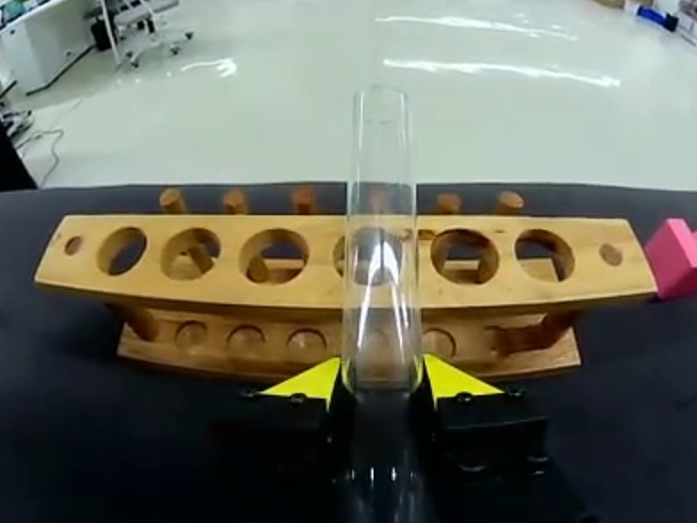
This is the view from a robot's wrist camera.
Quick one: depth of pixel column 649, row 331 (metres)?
~0.174 m
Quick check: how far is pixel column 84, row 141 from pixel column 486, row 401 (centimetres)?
~229.5 cm
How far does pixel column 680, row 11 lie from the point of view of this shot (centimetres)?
~294.3 cm
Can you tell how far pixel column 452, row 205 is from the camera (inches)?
~5.7 in
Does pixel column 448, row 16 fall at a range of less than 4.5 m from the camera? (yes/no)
yes
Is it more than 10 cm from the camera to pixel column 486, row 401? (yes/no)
no
